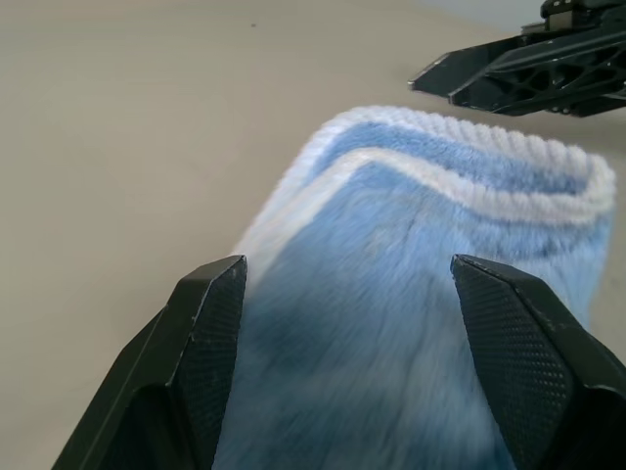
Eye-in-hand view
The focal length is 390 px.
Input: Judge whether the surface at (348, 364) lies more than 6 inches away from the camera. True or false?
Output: false
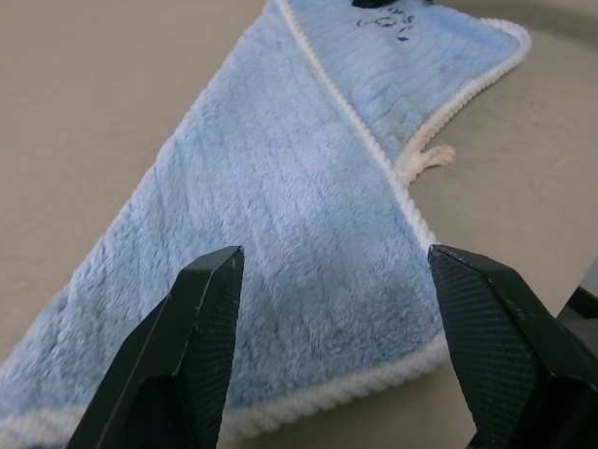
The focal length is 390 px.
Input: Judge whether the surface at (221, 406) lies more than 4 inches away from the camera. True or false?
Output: false
